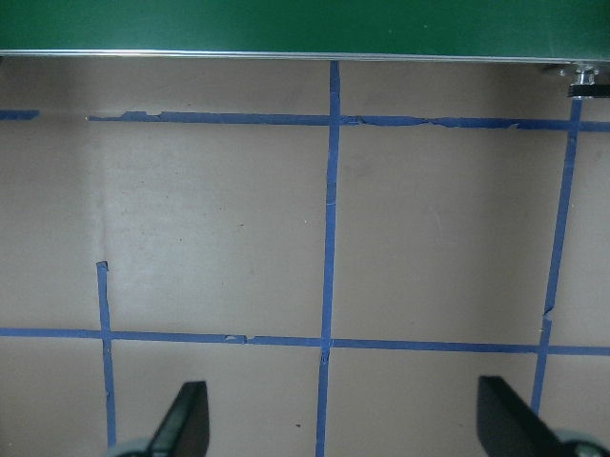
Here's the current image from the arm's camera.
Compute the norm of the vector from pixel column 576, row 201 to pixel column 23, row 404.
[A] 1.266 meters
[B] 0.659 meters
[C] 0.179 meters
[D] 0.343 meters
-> [B] 0.659 meters
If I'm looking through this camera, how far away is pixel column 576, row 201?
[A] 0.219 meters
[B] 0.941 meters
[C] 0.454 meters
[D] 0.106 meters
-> [C] 0.454 meters
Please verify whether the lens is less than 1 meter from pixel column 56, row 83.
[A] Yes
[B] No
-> [A] Yes
